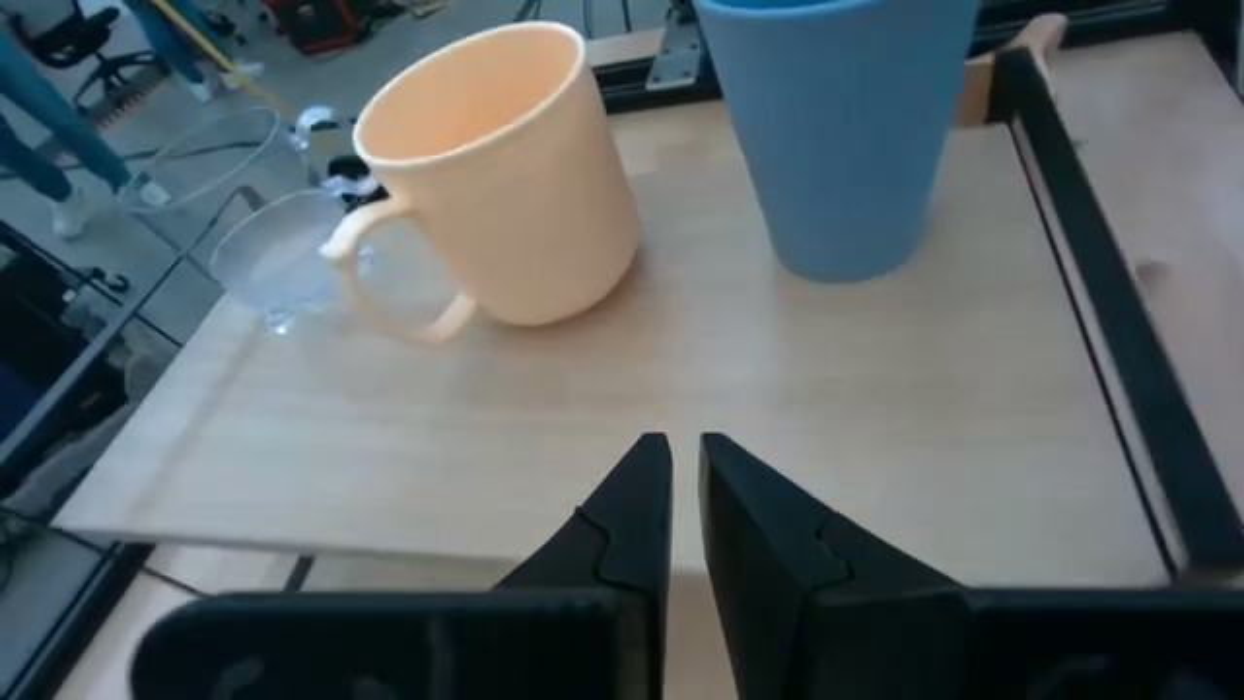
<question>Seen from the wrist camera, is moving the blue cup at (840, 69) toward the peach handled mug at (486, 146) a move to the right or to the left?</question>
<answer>left</answer>
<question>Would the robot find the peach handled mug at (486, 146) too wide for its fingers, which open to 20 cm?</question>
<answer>no</answer>
